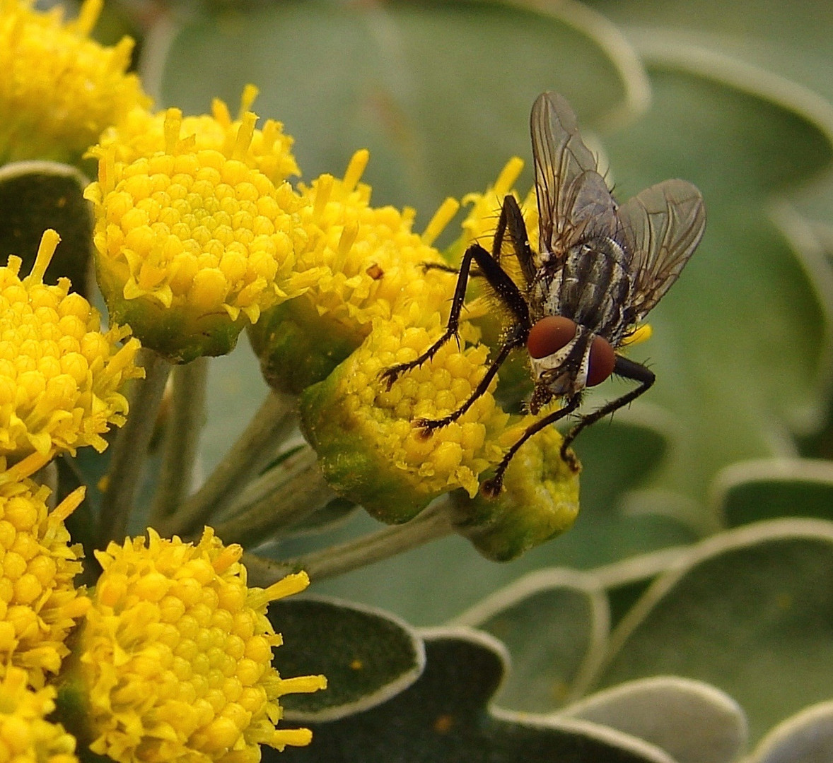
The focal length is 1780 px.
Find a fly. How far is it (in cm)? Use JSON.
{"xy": [575, 279], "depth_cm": 6.3}
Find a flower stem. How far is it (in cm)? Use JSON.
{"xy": [358, 548], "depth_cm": 6.0}
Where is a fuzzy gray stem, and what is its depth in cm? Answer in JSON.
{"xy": [131, 448], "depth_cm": 5.8}
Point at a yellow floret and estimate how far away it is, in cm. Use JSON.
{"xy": [195, 229], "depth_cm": 5.5}
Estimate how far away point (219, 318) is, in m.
0.054
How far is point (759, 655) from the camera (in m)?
0.078
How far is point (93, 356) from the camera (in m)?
0.054
